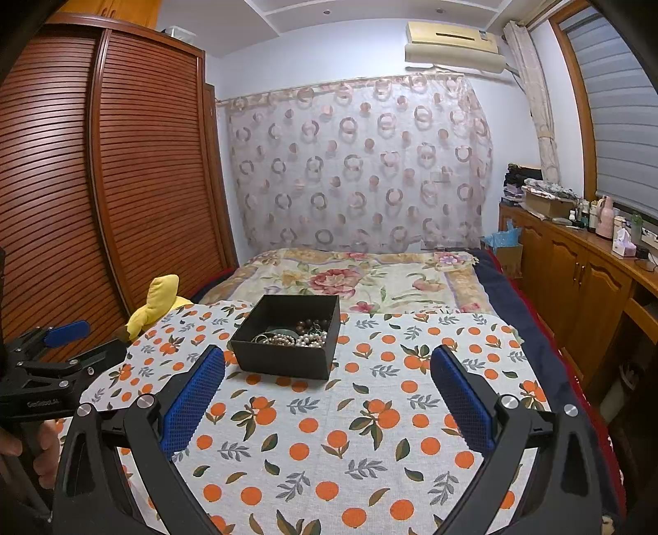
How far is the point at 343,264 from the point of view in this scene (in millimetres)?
1427

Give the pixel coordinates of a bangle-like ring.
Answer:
[279, 331]

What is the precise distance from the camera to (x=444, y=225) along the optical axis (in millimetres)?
1985

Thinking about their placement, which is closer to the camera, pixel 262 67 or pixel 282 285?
pixel 282 285

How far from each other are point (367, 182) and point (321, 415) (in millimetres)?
2019

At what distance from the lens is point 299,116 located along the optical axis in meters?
1.863

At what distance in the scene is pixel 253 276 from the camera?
4.188 ft

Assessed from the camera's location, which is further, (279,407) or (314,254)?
(314,254)

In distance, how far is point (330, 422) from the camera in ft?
0.817

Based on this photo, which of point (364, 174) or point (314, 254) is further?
point (364, 174)

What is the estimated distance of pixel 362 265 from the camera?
1.384 m

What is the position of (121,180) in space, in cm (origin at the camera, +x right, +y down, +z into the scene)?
(-78.8, -37.0, 67.3)

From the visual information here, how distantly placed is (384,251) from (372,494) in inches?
84.82

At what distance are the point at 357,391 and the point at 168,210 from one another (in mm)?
1115

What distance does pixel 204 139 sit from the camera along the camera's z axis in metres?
1.132

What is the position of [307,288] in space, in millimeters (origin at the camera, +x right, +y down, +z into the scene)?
(-94, 50, 1182)

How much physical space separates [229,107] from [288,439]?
8.576 feet

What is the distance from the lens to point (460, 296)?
96.0 centimetres
